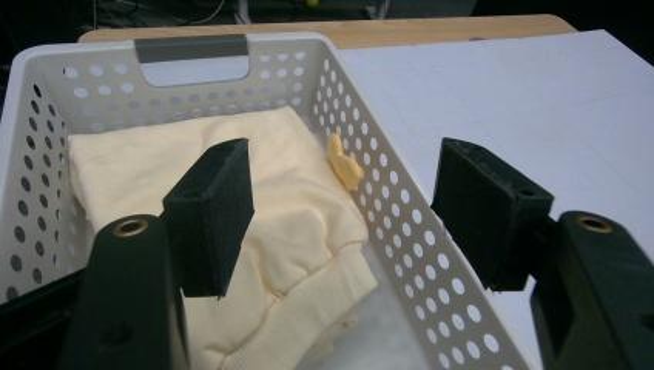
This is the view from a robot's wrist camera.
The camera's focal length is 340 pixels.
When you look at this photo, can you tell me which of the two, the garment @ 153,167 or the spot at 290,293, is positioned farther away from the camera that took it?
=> the garment @ 153,167
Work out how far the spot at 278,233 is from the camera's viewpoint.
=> 0.198m
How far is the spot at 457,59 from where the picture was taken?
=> 0.447m
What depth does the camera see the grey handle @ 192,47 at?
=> 0.241m
